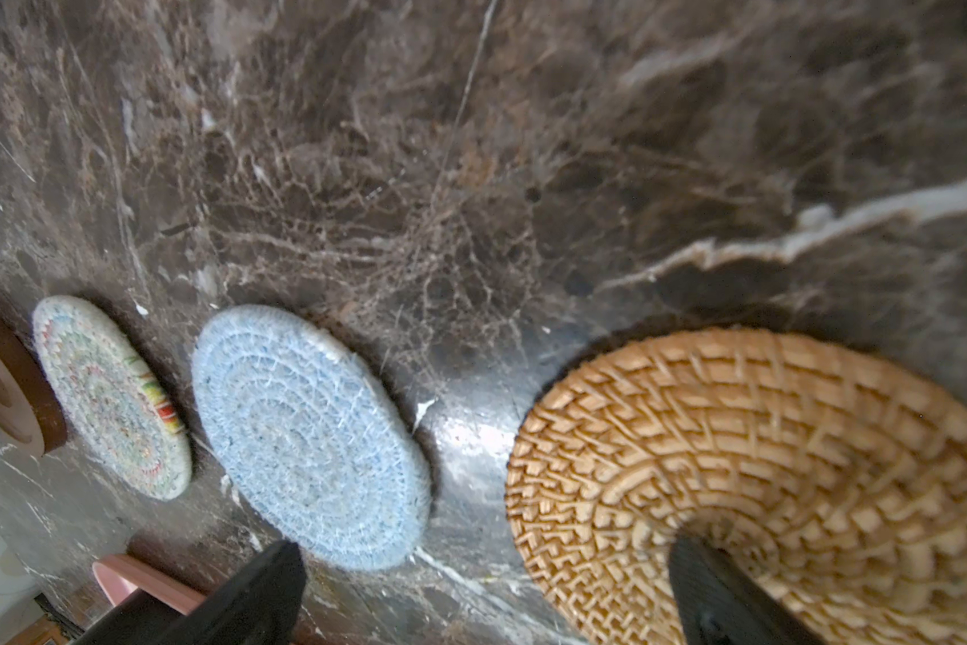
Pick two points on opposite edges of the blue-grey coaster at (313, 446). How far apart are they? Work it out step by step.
True size ≈ 10.3 cm
Edges: (225, 311), (394, 564)
Apparent size = √((394 − 225)² + (564 − 311)²) = 304 px
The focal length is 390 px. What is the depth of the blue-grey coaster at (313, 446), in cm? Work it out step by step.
Depth = focal length × true size ÷ apparent size = 390 × 10.3 ÷ 304 = 13.2 cm
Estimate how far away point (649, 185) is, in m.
0.074
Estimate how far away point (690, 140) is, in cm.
6.9
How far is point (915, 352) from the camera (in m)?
0.067
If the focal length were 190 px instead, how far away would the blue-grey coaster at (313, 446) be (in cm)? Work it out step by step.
Depth = focal length × true size ÷ apparent size = 190 × 10.3 ÷ 304 = 6.4 cm
